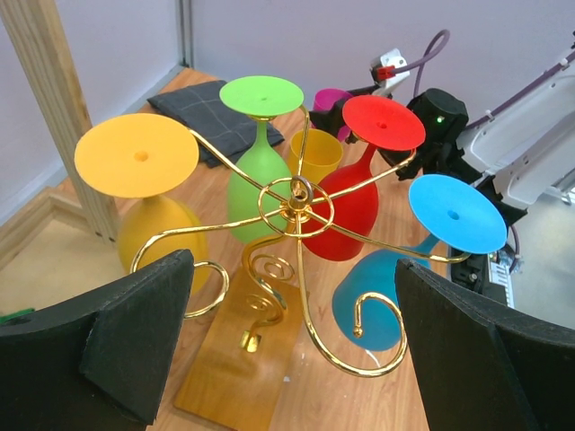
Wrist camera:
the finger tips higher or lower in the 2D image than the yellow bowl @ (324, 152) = Lower.
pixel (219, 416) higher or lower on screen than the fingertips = Lower.
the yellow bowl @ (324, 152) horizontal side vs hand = Right.
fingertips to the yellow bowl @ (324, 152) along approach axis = 0.37 meters.
